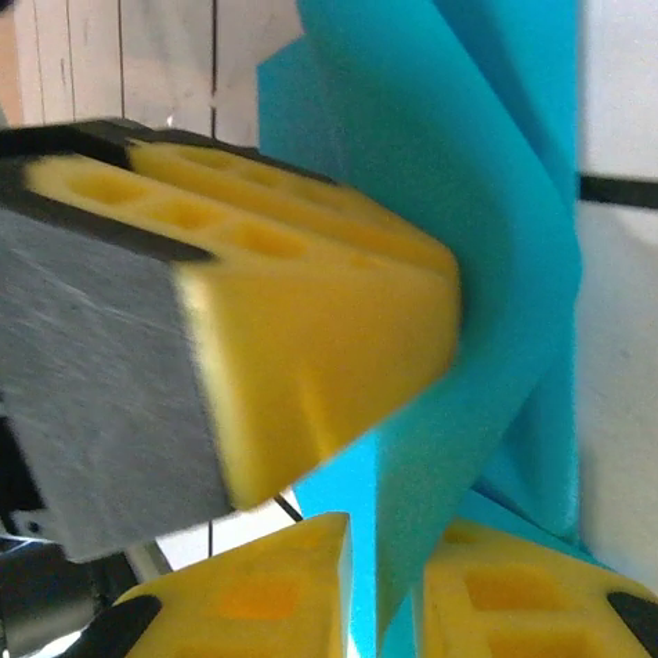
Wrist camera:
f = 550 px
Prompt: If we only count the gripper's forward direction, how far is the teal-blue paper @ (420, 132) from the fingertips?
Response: 0.029 meters.

